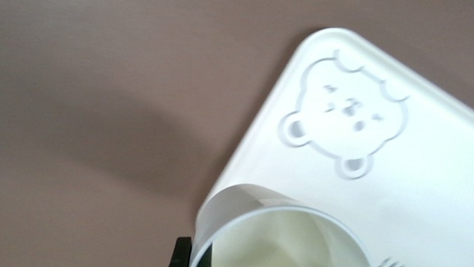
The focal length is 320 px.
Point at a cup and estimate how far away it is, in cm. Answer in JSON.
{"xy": [264, 236], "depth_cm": 22.1}
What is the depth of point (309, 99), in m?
0.273
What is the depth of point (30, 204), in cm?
29.1
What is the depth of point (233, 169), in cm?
28.1
